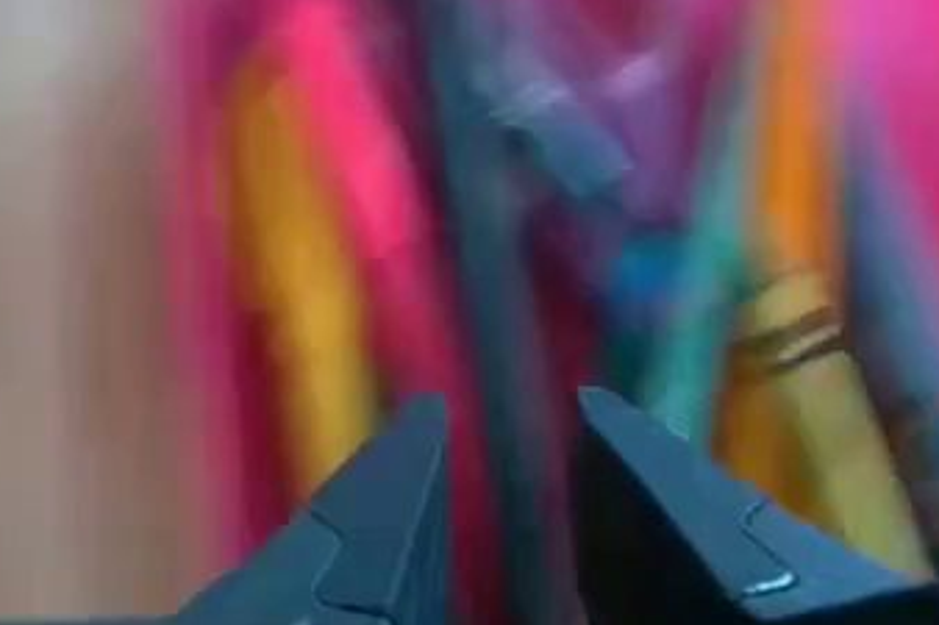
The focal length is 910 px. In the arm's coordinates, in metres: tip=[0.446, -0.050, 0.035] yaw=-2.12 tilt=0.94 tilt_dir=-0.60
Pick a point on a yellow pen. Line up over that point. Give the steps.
Yellow pen: pixel (293, 254)
Where the gripper would land: (489, 470)
Offset right in the image: about -0.028 m
Offset up in the image: about 0.033 m
Image right, in the arm's axes = (cos(yaw), sin(yaw)) = (cos(-2.12), sin(-2.12)) = (-0.522, -0.853)
Image up, in the arm's axes = (-sin(yaw), cos(yaw)) = (0.853, -0.522)
Move = offset right * image right + offset up * image up = -0.028 * (-0.522, -0.853) + 0.033 * (0.853, -0.522) = (0.043, 0.007) m
Target = tip + move = (0.446, -0.050) + (0.043, 0.007) = (0.489, -0.043) m
Distance to move = sqrt(0.043^2 + 0.007^2) = 0.044 m
Lined up already (within 0.02 m)? 0.044 >= 0.02, so no
